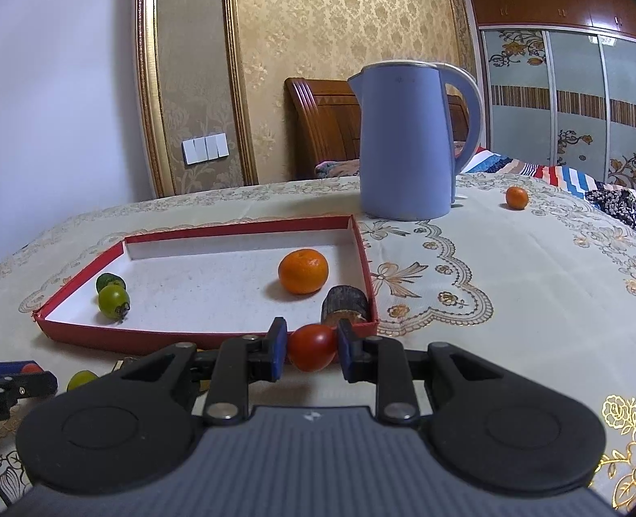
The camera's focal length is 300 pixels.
kettle pixel: (404, 144)
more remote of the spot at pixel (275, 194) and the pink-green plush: not in the image
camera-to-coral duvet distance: not in view
